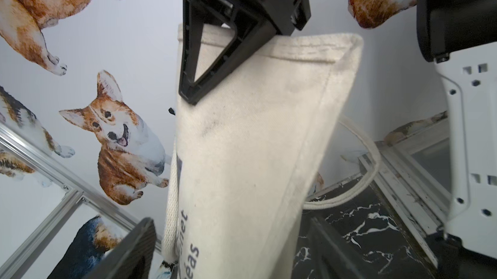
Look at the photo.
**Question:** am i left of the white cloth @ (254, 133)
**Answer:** yes

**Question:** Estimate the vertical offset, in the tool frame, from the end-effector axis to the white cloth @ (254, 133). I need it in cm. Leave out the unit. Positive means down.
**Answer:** -3

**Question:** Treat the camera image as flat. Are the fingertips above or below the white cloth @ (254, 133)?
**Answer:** below

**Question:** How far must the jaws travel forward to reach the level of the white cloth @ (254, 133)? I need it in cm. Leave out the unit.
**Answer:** 4

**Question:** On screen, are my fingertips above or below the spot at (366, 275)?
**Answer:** above

